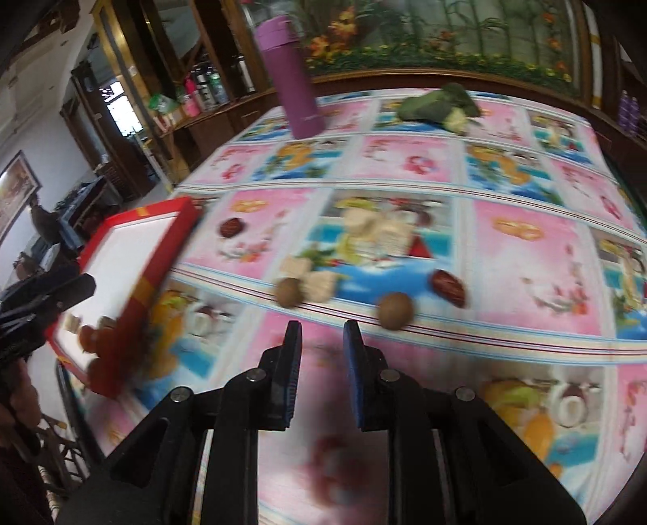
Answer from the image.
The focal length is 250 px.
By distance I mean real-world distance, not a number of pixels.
Q1. How far is pixel 324,375 away from pixel 432,308? Reply in plain English.
A1. The distance is about 8.2 cm.

Q2. Which is closer to where the photo was taken from, pixel 434,82 or pixel 523,292? Reply in plain English.
A2. Pixel 523,292, by the look of it.

Q3. Is pixel 419,108 located more distant from the camera compared to pixel 273,226? True or false?
A3. True

Q4. From the camera's point of view, is pixel 332,137 or pixel 324,375 farther away? Reply in plain English.
A4. I think pixel 332,137.

Q5. Give the depth of pixel 432,308 relative to the camera. Reply in plain English.
A5. It's about 15.1 cm away.

